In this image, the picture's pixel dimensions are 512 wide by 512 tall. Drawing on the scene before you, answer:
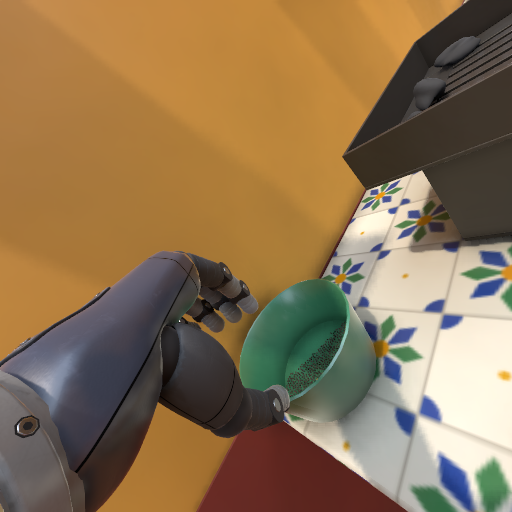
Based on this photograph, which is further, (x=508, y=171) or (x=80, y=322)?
(x=508, y=171)

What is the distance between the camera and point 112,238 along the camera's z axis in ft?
1.028

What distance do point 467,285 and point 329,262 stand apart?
241 mm

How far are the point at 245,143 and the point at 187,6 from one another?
226 millimetres

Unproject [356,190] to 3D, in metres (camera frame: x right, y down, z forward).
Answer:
(0.231, -0.150, 0.580)

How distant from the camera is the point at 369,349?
28.6cm

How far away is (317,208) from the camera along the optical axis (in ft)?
1.665

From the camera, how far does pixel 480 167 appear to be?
0.808 ft

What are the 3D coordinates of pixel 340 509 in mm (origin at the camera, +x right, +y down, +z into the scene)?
(151, 453, 452)

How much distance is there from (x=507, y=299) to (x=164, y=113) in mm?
465

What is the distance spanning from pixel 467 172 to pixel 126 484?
507 millimetres

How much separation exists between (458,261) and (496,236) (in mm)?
46

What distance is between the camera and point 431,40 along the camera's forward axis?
379 millimetres

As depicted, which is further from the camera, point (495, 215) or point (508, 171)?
point (495, 215)

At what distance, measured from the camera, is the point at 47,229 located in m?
0.281

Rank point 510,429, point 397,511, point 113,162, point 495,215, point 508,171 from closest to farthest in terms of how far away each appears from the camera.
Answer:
1. point 510,429
2. point 508,171
3. point 495,215
4. point 113,162
5. point 397,511

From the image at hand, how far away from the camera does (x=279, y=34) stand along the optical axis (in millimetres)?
503

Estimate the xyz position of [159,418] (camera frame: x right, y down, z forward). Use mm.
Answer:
(-122, 205, 319)

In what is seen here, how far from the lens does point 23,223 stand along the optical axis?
0.271m

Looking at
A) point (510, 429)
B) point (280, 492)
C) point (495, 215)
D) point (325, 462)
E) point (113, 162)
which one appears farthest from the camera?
point (325, 462)

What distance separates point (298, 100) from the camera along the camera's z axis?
512mm

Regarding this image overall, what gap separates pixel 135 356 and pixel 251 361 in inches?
11.94
